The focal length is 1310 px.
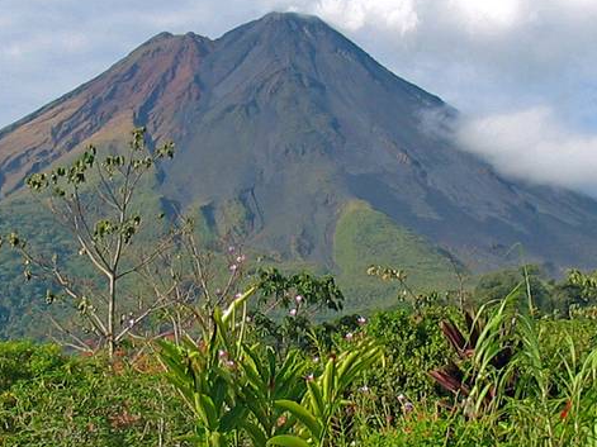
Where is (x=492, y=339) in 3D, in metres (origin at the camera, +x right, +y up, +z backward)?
(1.57, -0.95, -10.70)

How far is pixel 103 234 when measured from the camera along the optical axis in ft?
95.7

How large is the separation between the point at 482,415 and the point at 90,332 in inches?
795

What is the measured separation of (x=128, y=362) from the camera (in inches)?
812

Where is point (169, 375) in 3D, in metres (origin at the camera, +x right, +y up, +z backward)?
(-0.80, -0.93, -7.94)

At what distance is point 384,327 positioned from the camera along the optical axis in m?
19.8

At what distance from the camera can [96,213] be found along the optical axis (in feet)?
120

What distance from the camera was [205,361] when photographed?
7653 millimetres

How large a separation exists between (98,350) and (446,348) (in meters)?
10.4

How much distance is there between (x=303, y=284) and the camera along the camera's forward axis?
29126mm

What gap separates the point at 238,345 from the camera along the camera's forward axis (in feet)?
25.4

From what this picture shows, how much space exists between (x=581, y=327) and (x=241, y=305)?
708 cm

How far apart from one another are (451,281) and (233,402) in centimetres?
7296

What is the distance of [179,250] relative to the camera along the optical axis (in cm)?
3188

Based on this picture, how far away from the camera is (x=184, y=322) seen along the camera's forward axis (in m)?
28.4

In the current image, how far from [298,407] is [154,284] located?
21756mm

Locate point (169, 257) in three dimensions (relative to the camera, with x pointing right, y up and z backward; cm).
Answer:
(-313, -83, -3143)

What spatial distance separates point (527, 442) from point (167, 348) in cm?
366
